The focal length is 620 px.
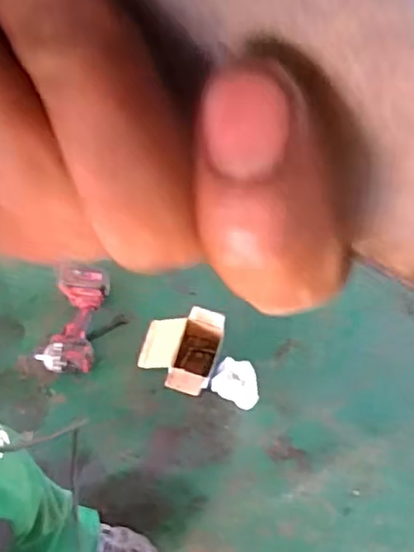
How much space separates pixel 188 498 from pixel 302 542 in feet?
0.880

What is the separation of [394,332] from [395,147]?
4.865 feet

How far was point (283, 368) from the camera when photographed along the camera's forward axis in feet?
4.890

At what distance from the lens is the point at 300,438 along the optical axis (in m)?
1.428

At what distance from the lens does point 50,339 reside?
4.674ft

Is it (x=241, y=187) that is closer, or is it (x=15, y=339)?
(x=241, y=187)

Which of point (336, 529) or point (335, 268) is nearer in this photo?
point (335, 268)

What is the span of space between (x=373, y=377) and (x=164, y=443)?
52.0 cm

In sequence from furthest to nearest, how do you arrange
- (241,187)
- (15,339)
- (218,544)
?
(15,339) → (218,544) → (241,187)

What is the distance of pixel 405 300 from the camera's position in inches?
60.59

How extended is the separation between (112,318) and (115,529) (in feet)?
1.655

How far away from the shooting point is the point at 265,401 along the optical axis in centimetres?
145.9

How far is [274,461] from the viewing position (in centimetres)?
139.9

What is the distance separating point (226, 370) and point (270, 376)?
0.119m

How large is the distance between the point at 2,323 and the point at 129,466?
469mm

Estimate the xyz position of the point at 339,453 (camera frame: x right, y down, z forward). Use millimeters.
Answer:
(305, 418, 1416)

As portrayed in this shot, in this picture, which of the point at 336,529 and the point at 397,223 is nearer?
the point at 397,223

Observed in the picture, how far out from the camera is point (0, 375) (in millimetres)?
1415

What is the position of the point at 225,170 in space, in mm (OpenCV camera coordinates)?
(2, -13, 87)

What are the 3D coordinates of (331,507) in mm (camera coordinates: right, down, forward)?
(281, 525, 1352)

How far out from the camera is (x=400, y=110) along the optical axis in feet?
0.288

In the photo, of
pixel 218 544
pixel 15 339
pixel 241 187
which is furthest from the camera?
pixel 15 339

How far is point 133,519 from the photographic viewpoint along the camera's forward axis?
1298mm
